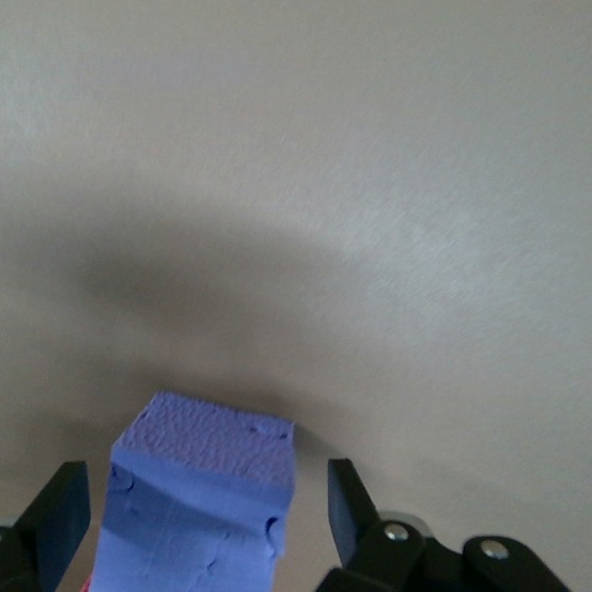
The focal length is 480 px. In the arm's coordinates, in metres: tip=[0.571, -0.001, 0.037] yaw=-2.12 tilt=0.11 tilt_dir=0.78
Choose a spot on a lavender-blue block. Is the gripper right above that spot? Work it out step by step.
Lavender-blue block: at (202, 471)
Going straight down, the gripper lands at: (208, 471)
Offset right in the image ≈ 0.002 m
Offset up in the image ≈ 0.007 m
Image right, in the arm's axes = (cos(yaw), sin(yaw)) = (cos(-2.12), sin(-2.12)) = (-0.522, -0.853)
Image up, in the arm's axes = (-sin(yaw), cos(yaw)) = (0.853, -0.522)
Move = offset right · image right + offset up · image up = 0.002 · (-0.522, -0.853) + 0.007 · (0.853, -0.522) = (0.005, -0.005) m
Target = tip + move = (0.571, -0.001) + (0.005, -0.005) = (0.576, -0.006) m
Distance to move = √(0.005² + (-0.005)²) = 0.007 m
Lined up (within 0.02 m)? 0.007 < 0.02, so yes
